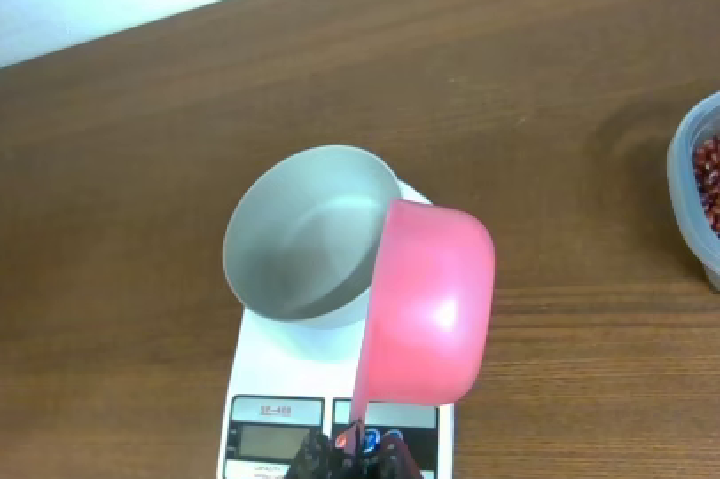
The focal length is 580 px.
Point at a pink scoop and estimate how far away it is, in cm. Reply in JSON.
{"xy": [433, 272], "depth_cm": 10.8}
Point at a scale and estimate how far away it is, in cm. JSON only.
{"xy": [295, 361], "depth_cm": 38.2}
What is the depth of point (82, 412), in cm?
45.9
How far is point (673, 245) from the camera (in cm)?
35.5
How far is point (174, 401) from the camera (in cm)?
43.2
